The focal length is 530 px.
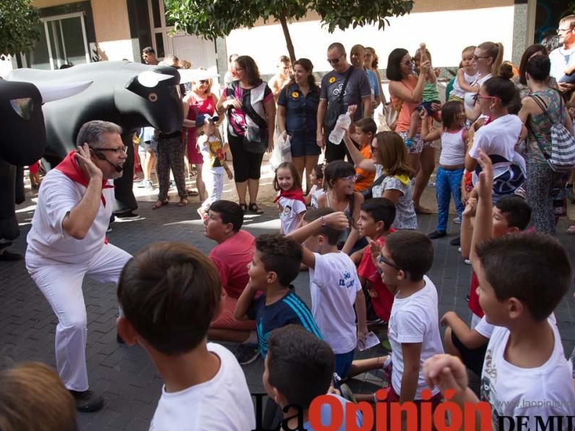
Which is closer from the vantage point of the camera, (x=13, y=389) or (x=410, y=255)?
(x=13, y=389)

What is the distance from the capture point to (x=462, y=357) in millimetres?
3070

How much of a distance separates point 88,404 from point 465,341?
7.39 ft

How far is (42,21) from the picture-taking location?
13.1 m

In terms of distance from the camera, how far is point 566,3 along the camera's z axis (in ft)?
28.5

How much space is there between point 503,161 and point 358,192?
1.31 m

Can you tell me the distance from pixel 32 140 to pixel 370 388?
3.69 m

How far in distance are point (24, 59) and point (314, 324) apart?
1416 centimetres

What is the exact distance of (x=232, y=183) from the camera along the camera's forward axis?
911 cm

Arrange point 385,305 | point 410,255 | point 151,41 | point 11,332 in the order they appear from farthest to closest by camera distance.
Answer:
point 151,41
point 11,332
point 385,305
point 410,255

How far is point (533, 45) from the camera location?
17.3 feet

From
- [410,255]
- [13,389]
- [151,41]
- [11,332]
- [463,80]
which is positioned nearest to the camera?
[13,389]

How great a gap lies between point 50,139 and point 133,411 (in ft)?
13.2

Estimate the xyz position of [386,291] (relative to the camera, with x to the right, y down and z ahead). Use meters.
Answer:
(0.68, 0.52, 3.65)

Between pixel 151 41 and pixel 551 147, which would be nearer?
pixel 551 147

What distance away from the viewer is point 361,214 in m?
3.75

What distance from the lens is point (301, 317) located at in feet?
9.03

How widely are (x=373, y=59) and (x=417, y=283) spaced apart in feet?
19.4

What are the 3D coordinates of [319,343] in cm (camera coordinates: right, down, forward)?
(12, 49, 205)

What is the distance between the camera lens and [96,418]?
318 centimetres

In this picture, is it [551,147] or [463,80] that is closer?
[551,147]

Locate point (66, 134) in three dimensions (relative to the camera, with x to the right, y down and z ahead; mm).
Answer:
(-2549, -938, 6030)

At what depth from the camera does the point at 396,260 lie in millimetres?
2725
